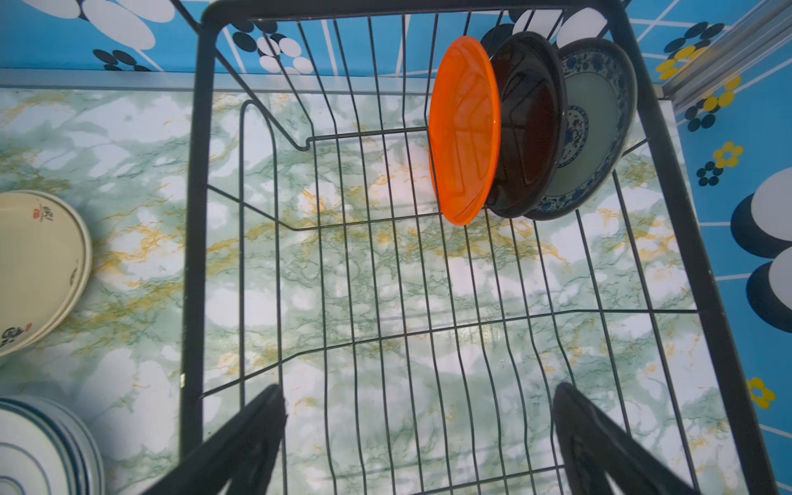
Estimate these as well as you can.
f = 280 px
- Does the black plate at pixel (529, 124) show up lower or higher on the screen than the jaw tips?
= higher
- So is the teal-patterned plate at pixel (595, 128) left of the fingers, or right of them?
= right
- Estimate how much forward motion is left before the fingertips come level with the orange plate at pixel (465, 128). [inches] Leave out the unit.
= 8.6
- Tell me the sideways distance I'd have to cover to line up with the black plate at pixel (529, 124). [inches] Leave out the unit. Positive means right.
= 4.0
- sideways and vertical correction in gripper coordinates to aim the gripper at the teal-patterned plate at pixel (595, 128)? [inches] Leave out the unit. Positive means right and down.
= [6.0, -2.5]
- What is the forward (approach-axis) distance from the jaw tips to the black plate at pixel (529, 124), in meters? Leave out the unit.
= 0.201
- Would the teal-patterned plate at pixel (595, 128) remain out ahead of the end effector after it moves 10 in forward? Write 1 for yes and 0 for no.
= 0
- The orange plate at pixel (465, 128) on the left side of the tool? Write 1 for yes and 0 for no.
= 0
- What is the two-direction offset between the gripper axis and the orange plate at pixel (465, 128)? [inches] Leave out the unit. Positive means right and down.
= [1.9, -2.4]
